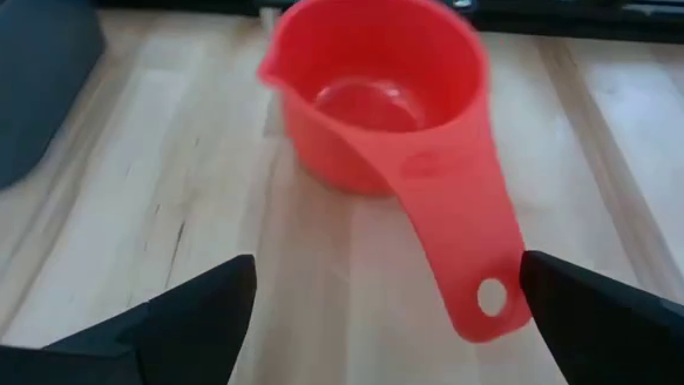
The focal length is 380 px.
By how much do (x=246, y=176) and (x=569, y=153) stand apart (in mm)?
152

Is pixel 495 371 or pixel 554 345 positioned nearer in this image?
pixel 554 345

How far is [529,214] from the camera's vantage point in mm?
157

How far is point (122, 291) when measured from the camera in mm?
137

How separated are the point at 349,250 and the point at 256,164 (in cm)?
6.1

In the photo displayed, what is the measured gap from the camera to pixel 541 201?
0.162 meters

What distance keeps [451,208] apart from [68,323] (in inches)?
5.29

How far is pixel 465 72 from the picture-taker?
153mm

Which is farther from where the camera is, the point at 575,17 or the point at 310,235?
the point at 575,17

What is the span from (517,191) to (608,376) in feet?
0.336

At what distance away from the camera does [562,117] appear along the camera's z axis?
0.193 m

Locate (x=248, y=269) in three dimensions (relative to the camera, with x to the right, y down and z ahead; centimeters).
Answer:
(-2.5, 2.0, 10.0)

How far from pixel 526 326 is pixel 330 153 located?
0.308 feet

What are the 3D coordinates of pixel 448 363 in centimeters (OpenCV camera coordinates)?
(3.5, 5.6, 12.2)

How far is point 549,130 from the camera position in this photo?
18.8 centimetres

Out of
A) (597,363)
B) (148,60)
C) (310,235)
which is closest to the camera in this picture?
(597,363)

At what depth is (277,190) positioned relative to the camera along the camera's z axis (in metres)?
0.167

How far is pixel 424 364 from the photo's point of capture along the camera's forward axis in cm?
12.2

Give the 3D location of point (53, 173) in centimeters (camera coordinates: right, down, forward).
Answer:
(-12.8, -0.9, 17.1)

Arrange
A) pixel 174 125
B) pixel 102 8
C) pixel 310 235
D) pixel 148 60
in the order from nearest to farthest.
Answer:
pixel 310 235
pixel 174 125
pixel 148 60
pixel 102 8

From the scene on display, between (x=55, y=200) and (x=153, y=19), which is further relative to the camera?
(x=153, y=19)

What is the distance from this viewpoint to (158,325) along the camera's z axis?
65 millimetres

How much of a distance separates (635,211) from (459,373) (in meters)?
0.108
